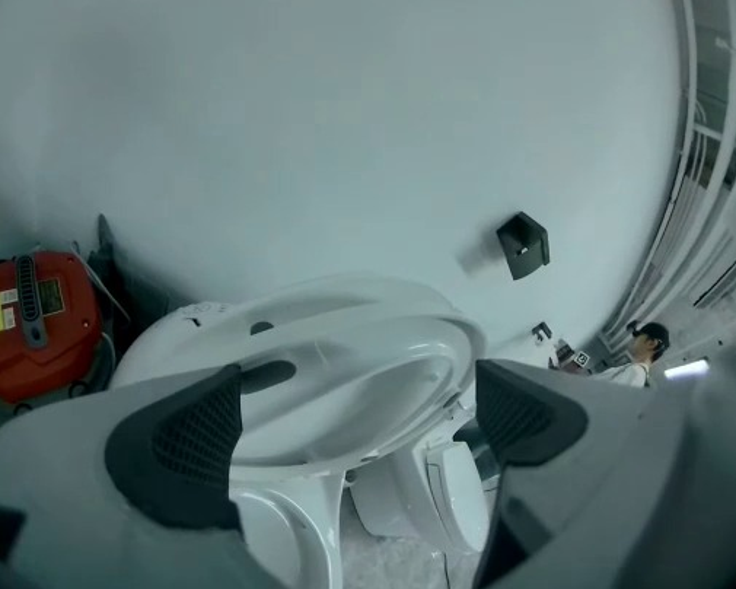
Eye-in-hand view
From where the picture was taken, point 490,389 is about 3.0 inches away.
Between point 494,337 and point 321,233, the greater distance from the camera belongs to point 494,337.
Of the pair point 560,271 and point 347,107, the one farther out is point 560,271.
The estimated depth of point 561,317 from the camera is 55.2 inches.
The z-distance from the camera to point 270,165 is 13.0 inches.
Straight-line distance, point 321,233 to point 490,389: 17.6 inches.
Point 560,271 and point 494,337 sit about 19.8 inches from each other.
